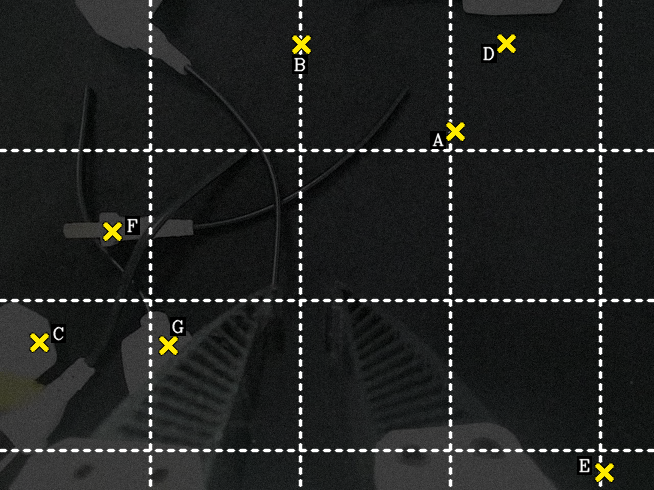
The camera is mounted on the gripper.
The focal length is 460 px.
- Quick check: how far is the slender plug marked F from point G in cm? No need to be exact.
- The actual distance between the slender plug marked F and point G is close to 6 cm.
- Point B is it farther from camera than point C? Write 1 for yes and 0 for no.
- 1
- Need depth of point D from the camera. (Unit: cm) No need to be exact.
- The distance from the camera to point D comes out to 24 cm.
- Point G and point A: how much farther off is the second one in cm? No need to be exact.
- The front-to-back separation from point G back to point A is 4 cm.
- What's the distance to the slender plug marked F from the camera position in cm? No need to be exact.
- As far as I can tell, the slender plug marked F is 20 cm from the camera.
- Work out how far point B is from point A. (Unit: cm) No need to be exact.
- The distance of point B from point A is about 9 cm.
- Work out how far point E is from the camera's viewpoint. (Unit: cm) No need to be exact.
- The scene depth at point E is 18 cm.
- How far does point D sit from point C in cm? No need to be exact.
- The distance from point C to point D is 26 cm.
